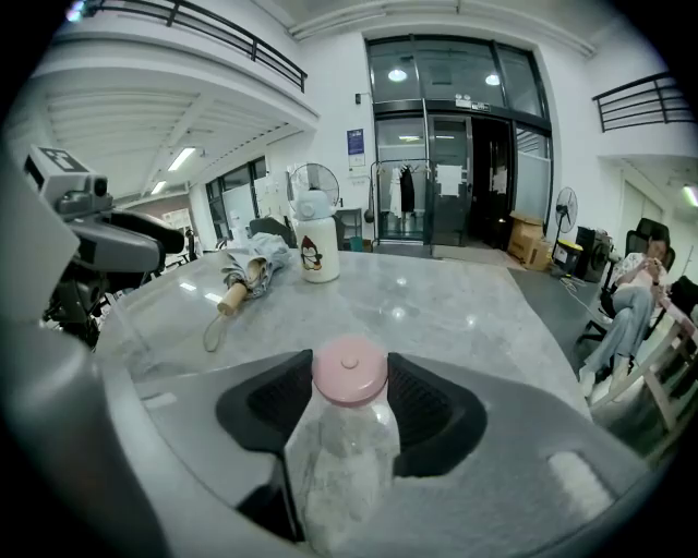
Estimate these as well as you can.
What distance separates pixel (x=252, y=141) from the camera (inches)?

It's roughly 114.5 in from the lens.

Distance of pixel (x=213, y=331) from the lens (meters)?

The camera is 0.214 m from pixel (x=213, y=331).

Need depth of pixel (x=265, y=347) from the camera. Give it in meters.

Maybe 0.191 m.

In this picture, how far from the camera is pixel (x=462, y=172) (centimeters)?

That's 227.3 cm.

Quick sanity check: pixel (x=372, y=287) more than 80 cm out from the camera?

no

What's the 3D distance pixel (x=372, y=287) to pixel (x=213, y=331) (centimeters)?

Roughly 29.2 cm.

